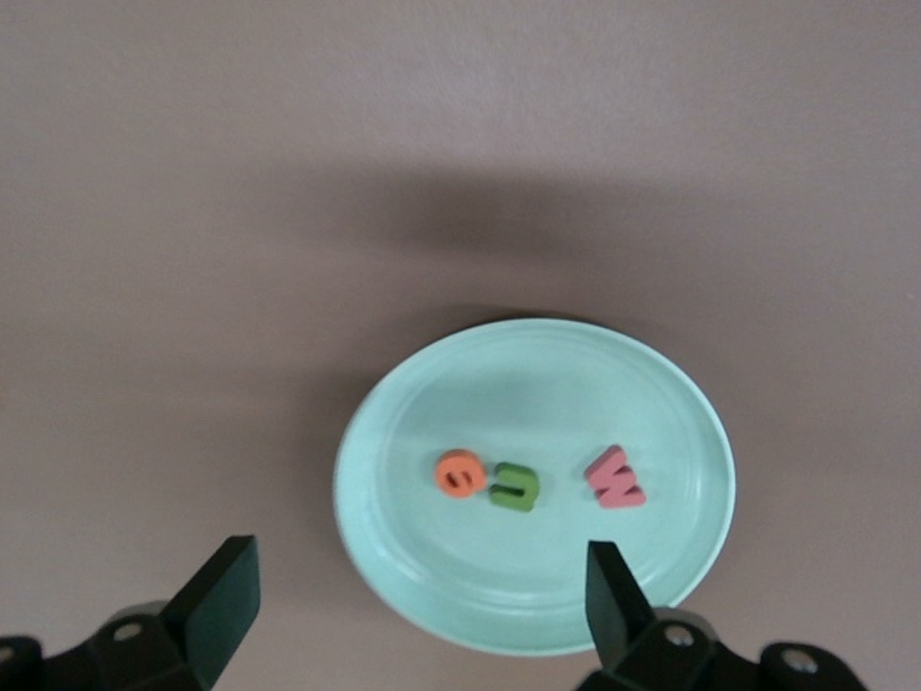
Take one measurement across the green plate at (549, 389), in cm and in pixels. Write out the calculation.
True span ~ 19.6 cm
Opposite edges: (360, 573), (706, 397)
Apparent span = sqrt((706 - 360)**2 + (573 - 397)**2) = 388 px
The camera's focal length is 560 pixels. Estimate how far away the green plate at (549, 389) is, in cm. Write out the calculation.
Distance = focal length * true span / apparent span = 560 * 19.6 / 388 = 28.3 cm
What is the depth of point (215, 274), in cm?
27.3
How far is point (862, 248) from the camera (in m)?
0.249
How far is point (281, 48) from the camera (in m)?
0.237
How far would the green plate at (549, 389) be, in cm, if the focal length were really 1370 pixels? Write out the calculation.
Distance = focal length * true span / apparent span = 1370 * 19.6 / 388 = 69.2 cm
